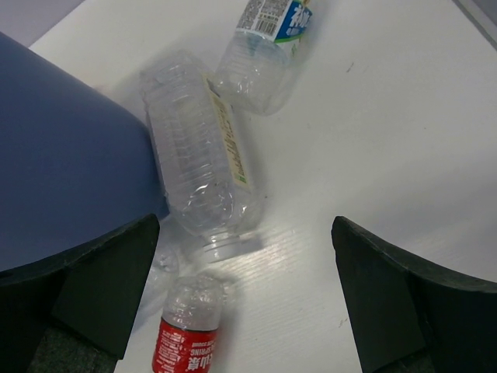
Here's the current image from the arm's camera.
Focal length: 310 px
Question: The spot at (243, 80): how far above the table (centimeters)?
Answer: 4.0 cm

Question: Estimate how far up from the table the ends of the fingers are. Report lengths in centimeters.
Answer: 19.9 cm

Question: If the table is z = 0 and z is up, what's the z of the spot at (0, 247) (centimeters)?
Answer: 19.8 cm

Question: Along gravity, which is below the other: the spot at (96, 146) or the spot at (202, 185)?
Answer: the spot at (202, 185)

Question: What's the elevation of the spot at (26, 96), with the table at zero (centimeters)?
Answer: 20.3 cm

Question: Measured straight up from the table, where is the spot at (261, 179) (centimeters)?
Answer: 0.0 cm

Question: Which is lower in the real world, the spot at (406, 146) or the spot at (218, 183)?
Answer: the spot at (406, 146)

